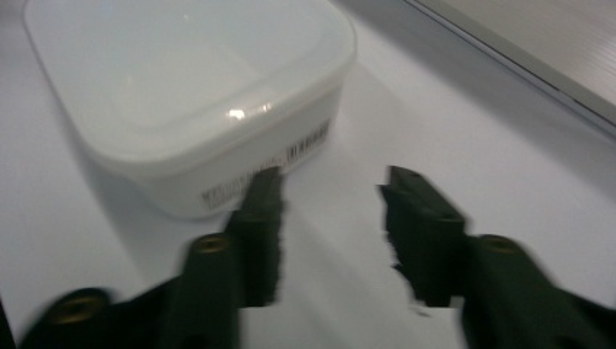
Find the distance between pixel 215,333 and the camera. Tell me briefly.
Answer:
Around 4.8 cm.
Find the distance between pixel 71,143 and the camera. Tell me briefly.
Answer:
Around 17.6 cm.
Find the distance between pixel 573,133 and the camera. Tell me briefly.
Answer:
Around 18.6 cm.
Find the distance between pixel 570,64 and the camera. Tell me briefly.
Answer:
Around 19.2 cm.
